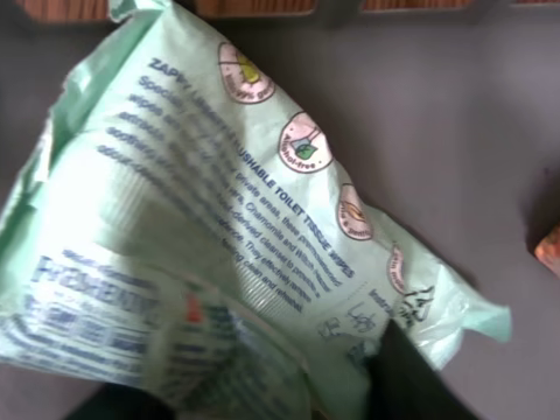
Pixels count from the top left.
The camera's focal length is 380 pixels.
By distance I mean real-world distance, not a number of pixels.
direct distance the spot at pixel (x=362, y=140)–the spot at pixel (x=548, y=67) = 5.6 centimeters
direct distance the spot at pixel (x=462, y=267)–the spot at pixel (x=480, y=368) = 3.0 centimeters
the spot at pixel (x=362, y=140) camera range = 10.8 centimeters
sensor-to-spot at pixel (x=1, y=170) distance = 9.9 centimeters
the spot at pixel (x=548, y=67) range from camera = 11.0 centimeters
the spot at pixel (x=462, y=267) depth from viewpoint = 11.2 centimeters
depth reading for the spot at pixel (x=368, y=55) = 10.5 centimeters
